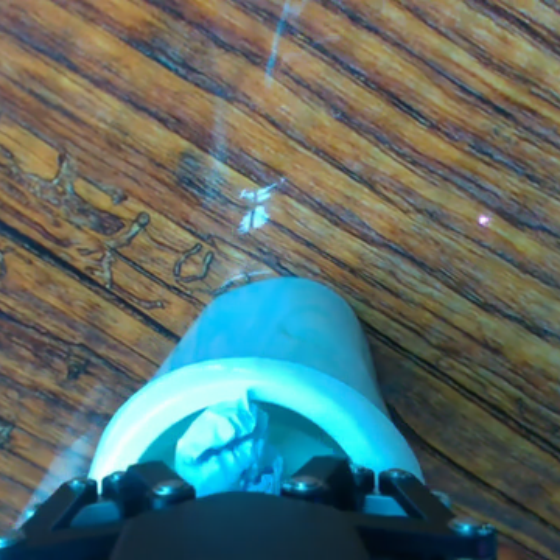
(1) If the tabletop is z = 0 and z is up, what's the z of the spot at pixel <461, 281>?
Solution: 0.0 cm
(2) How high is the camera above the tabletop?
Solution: 34.6 cm
